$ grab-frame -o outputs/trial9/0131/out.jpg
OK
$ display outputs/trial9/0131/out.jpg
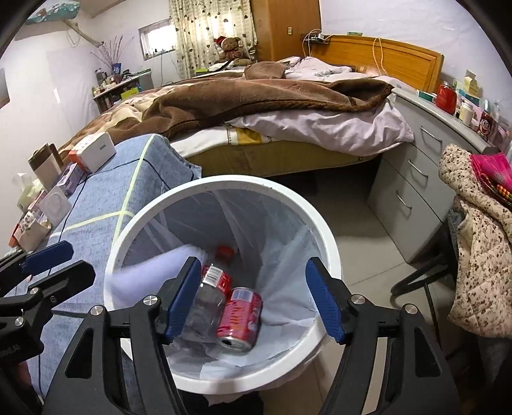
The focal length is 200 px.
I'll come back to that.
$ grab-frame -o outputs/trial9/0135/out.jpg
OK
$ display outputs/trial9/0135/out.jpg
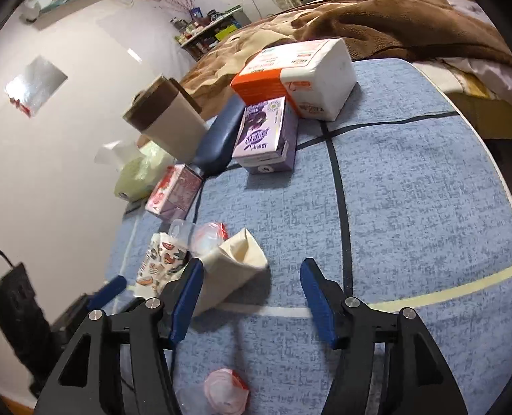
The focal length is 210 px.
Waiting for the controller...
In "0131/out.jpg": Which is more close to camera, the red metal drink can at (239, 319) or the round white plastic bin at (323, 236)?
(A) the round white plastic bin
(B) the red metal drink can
(A) the round white plastic bin
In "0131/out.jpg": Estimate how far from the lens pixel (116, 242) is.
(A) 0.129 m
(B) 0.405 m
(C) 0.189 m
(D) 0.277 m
(C) 0.189 m
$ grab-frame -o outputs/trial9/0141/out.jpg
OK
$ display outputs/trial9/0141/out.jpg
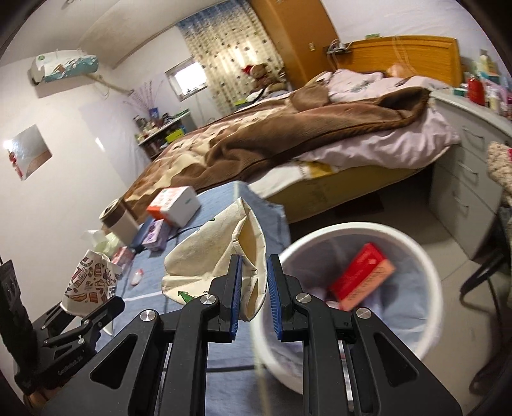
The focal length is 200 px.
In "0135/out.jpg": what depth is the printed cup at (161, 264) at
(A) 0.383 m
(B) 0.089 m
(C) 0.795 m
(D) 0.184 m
(D) 0.184 m
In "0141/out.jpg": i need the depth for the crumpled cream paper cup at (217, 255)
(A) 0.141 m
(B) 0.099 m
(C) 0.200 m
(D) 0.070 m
(A) 0.141 m
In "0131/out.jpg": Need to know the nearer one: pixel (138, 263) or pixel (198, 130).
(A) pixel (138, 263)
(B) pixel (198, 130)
(A) pixel (138, 263)
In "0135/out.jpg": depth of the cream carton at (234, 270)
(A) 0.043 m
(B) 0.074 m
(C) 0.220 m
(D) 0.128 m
(D) 0.128 m
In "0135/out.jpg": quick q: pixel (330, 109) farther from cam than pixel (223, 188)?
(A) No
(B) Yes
(A) No
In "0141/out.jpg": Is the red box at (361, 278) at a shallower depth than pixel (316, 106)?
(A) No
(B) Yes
(B) Yes
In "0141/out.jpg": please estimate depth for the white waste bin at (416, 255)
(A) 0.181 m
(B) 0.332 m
(A) 0.181 m
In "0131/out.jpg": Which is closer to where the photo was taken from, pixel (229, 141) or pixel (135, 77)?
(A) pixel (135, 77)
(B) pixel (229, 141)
(B) pixel (229, 141)
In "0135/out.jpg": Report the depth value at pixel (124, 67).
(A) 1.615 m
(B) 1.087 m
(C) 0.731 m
(B) 1.087 m
